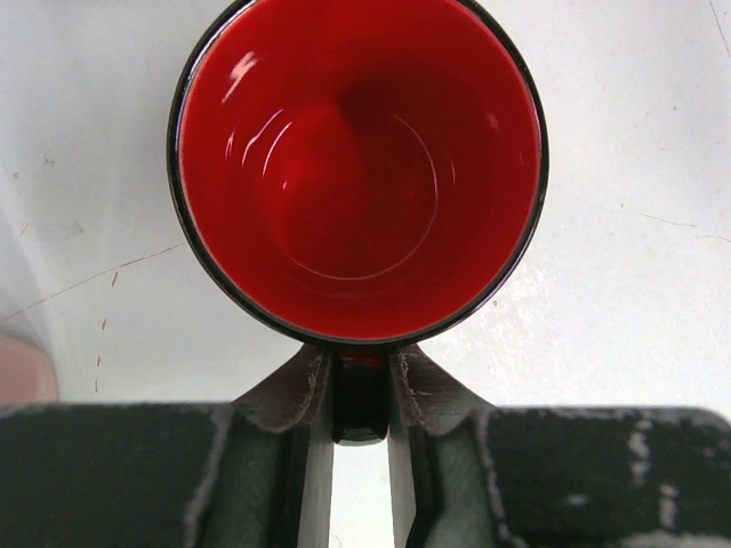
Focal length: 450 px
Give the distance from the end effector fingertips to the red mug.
The separation between the fingertips and the red mug measures 6.6 cm.

